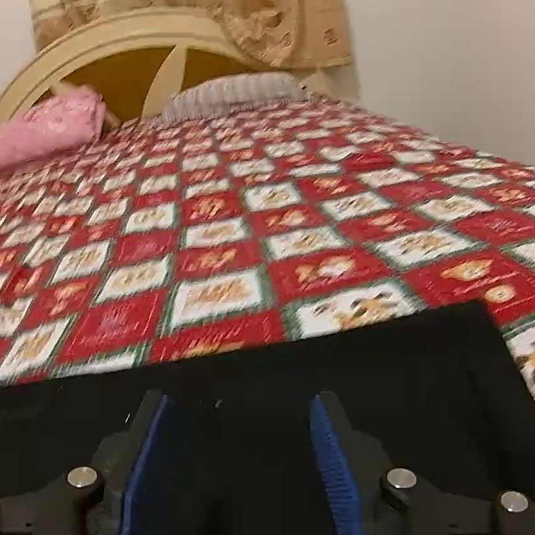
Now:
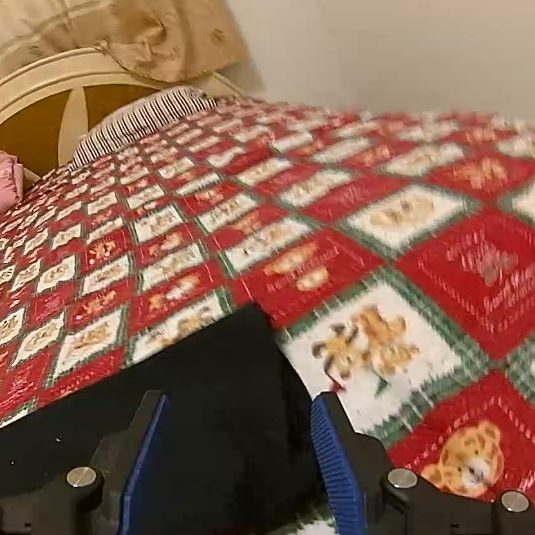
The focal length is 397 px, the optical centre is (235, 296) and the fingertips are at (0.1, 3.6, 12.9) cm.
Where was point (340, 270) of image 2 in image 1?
[524, 292]
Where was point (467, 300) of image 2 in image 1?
out of view
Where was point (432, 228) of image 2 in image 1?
out of view
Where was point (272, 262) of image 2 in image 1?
[446, 267]
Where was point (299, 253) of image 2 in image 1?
[476, 266]
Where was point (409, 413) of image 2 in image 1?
out of view
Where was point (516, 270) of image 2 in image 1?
out of view
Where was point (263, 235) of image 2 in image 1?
[417, 239]
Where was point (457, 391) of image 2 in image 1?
out of view
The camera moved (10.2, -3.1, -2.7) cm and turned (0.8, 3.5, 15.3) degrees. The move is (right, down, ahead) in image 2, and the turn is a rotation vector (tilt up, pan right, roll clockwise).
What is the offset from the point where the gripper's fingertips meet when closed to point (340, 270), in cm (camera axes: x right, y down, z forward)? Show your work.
Match in image 1: (524, 292)
Lens distortion: too large to triangulate
Depth: about 24.8 cm
Right of the camera: about 6.7 cm
Down from the camera: about -1.7 cm
Offset = (right, down, depth) - fingertips = (6.7, -1.7, 24.8) - (0.1, 3.6, 12.9) = (6.6, -5.3, 11.9) cm
Would the fingertips close on that exact spot? no
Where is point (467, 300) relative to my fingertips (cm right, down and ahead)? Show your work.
Match in image 1: out of view, so can't triangulate
Depth: about 18.4 cm
Right of the camera: about 12.3 cm
Down from the camera: about 0.2 cm
Offset = (right, down, depth) - fingertips = (12.3, 0.2, 18.4) - (0.1, 3.6, 12.9) = (12.2, -3.4, 5.5) cm
Would the fingertips close on that exact spot? no
